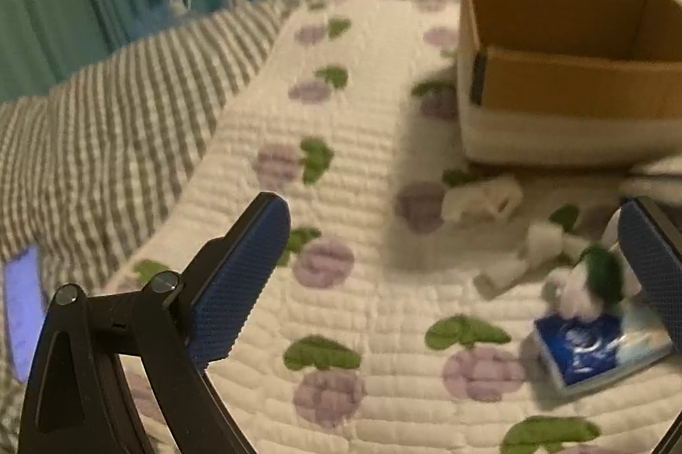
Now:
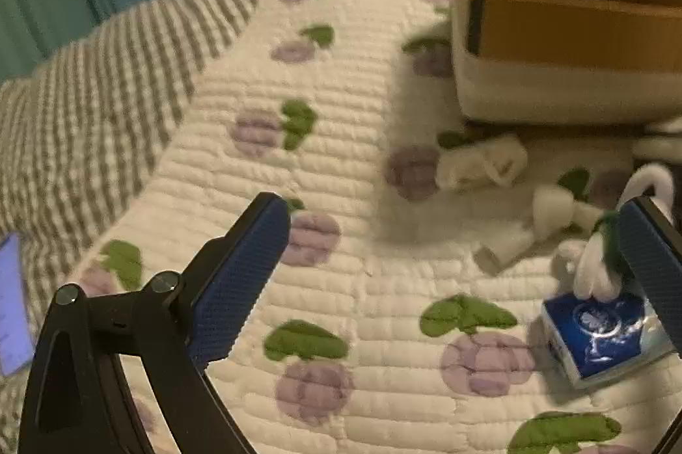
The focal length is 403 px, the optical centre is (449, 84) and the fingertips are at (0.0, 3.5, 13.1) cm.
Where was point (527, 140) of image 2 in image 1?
[523, 179]
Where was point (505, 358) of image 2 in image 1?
[500, 369]
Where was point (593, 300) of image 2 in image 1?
[576, 320]
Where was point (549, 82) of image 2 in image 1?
[543, 129]
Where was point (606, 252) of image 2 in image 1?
[589, 278]
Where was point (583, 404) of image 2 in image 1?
[567, 409]
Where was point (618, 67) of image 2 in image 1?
[606, 116]
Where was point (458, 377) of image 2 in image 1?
[458, 385]
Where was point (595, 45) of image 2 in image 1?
[585, 98]
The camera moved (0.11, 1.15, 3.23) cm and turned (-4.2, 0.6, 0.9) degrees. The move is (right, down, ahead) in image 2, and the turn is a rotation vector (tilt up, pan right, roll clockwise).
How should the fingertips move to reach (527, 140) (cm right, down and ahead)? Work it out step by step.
Same point in image 1: (523, 179)
Lens distortion: small
With the camera's turn undone = (523, 179) rotated by (4.2, -0.6, -0.9) degrees = (519, 147)
Parallax in x = 519 − 527 = -8 px, too small to triangulate
Depth ≈ 28.2 cm
Right of the camera = (x − centre x) × depth ÷ focal length = (527 − 449) × 28.2 ÷ 403 = 5.5 cm
Down from the camera = (y − centre y) × depth ÷ focal length = (140 − 84) × 28.2 ÷ 403 = 3.9 cm
Offset = (right, down, depth) − fingertips = (5.5, 3.9, 28.2) − (0.0, 3.5, 13.1) = (5.5, 0.4, 15.1) cm
Is that point where the fingertips would close? no
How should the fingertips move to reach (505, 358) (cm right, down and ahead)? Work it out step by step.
Same point in image 1: (500, 369)
Lens distortion: too large to triangulate
Depth ≈ 16.7 cm
Right of the camera ≈ 2.8 cm
Down from the camera ≈ 13.7 cm
Offset = (right, down, depth) − fingertips = (2.8, 13.7, 16.7) − (0.0, 3.5, 13.1) = (2.8, 10.2, 3.6) cm
Is that point where the fingertips would close? no
